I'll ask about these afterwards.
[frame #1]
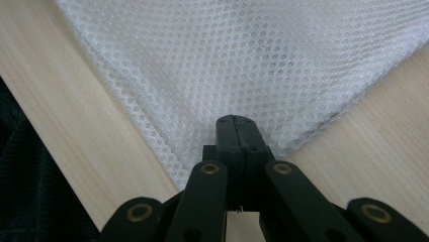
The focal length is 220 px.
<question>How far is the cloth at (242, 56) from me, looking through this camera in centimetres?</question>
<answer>11.5 cm</answer>
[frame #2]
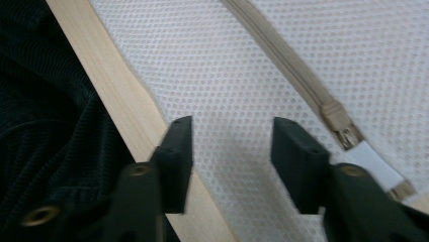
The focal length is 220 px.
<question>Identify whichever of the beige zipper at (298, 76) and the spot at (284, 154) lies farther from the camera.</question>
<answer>the beige zipper at (298, 76)</answer>
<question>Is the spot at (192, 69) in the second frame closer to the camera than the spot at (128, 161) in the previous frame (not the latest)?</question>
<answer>no</answer>
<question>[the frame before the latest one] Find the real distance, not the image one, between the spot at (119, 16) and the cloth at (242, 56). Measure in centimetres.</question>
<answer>6.7 cm</answer>
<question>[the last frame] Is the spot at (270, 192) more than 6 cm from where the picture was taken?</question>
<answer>yes</answer>
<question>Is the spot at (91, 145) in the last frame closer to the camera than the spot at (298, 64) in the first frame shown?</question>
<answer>no</answer>
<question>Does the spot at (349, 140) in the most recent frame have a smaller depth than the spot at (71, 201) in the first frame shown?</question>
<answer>yes</answer>
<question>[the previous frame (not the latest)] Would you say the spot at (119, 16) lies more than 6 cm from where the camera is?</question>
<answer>yes</answer>
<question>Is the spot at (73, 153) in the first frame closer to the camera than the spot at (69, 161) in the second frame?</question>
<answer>yes</answer>
